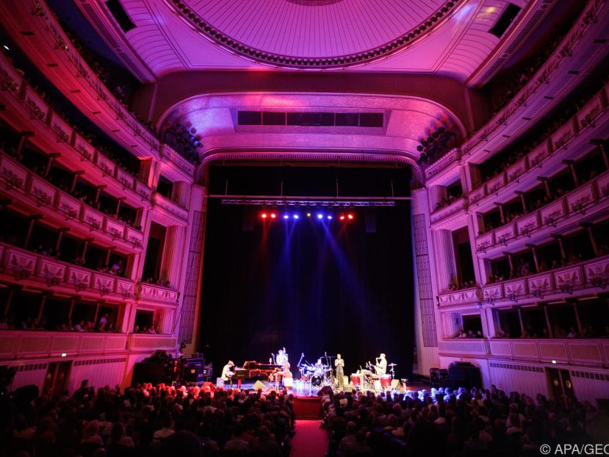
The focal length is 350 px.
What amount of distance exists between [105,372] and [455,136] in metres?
17.4

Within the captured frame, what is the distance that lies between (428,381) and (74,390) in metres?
14.6

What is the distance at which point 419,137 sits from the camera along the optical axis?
62.8ft

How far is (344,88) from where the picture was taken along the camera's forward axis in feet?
54.5

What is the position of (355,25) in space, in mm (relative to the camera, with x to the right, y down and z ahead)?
(2048, -8168, 14217)

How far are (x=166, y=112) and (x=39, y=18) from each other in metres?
6.89

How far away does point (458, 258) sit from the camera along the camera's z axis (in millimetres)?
16891

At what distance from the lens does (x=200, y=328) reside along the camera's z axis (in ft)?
62.2

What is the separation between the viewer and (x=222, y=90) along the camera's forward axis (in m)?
16.6

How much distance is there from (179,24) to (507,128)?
1318cm

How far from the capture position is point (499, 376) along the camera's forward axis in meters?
12.7

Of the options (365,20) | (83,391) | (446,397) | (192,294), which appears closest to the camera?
(83,391)

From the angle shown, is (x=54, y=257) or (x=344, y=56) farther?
(x=344, y=56)

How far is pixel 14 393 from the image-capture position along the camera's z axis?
855 cm

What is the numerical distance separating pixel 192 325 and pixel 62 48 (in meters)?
12.7

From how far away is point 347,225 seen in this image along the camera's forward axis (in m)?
20.6

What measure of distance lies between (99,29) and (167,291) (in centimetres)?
1066

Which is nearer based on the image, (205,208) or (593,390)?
(593,390)

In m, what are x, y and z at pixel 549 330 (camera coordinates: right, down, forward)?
(8.02, 3.36, 11.45)

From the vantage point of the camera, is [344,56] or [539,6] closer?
[539,6]

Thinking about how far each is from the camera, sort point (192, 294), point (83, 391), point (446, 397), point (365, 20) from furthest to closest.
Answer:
point (192, 294), point (365, 20), point (446, 397), point (83, 391)

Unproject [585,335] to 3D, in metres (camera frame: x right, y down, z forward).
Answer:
(8.01, 3.05, 9.94)

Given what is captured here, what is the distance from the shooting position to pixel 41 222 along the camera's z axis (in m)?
10.9
